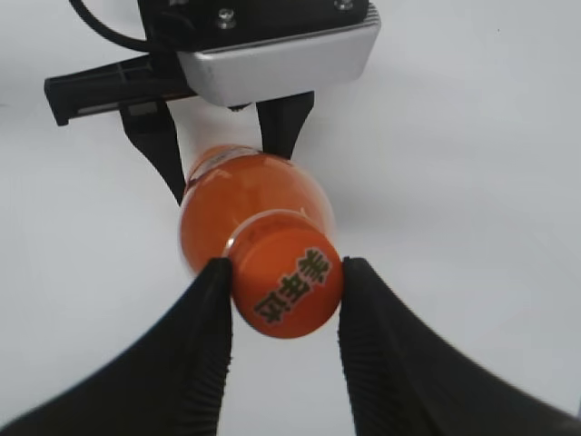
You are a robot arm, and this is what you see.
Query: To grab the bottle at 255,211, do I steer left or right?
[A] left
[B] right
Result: A
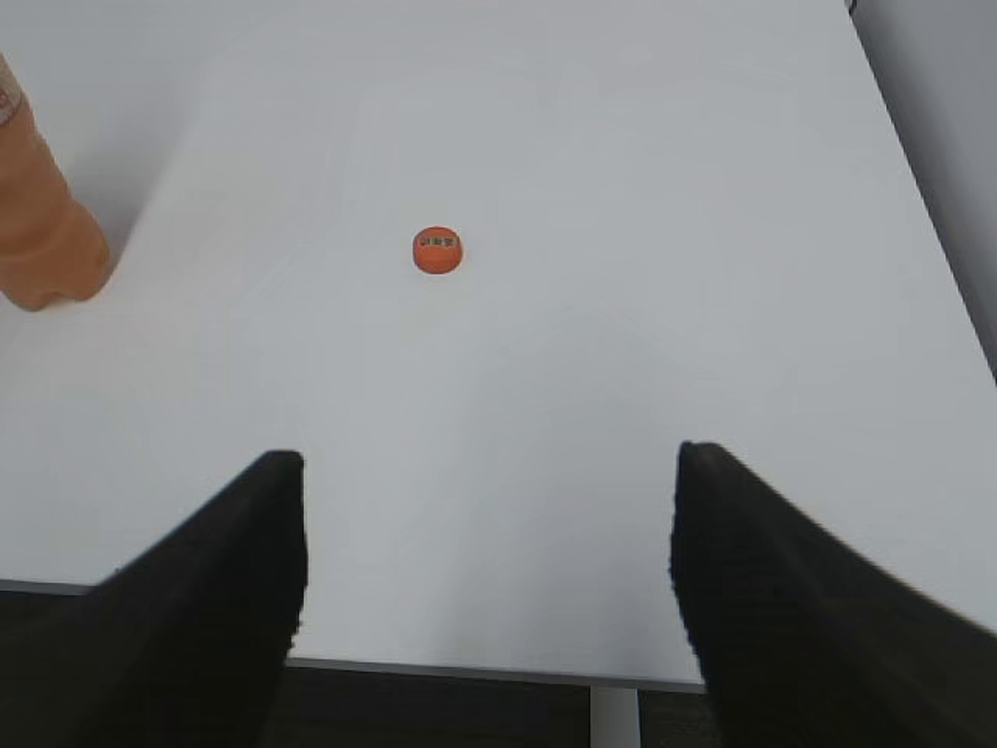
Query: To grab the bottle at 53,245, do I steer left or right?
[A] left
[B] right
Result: A
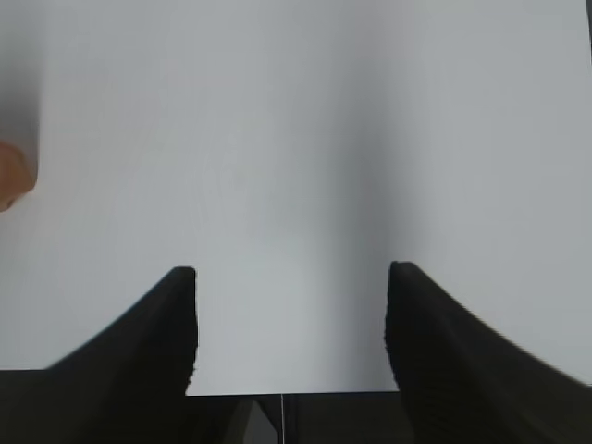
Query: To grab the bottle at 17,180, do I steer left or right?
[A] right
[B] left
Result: B
